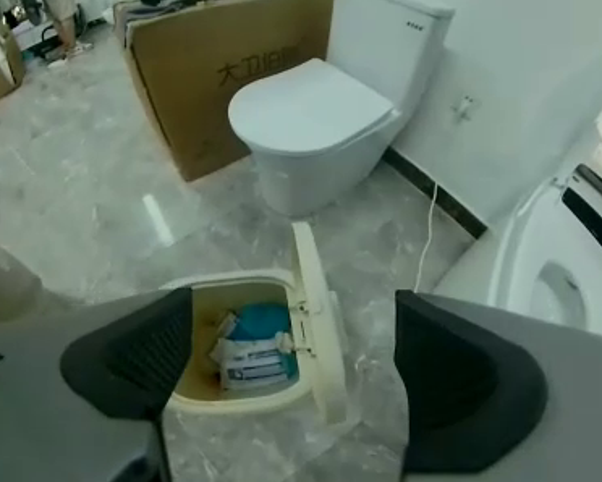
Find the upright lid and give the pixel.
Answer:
(319,327)

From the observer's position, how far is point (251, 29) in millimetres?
548

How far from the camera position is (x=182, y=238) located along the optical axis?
0.83m

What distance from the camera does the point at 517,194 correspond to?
2.252ft

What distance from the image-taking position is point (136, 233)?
2.667 ft

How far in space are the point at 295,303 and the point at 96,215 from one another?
0.92 m

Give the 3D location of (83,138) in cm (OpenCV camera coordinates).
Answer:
(-119.5, -48.5, 96.9)

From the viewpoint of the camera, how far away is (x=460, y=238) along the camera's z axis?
0.94 m

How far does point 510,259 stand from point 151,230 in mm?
1049

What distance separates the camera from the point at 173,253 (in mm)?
804

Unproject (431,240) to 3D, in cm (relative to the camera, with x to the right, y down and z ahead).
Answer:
(51.1, 1.5, 92.2)

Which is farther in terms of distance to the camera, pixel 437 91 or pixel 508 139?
pixel 437 91

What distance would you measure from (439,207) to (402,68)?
25.36 inches

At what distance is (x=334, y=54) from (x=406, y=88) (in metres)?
0.29

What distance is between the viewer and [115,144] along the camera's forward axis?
0.97 meters

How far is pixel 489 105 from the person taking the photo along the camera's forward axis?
1.903 ft

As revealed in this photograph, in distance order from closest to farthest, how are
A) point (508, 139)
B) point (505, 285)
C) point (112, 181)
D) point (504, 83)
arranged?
point (505, 285), point (504, 83), point (508, 139), point (112, 181)

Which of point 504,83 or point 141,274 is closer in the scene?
point 504,83
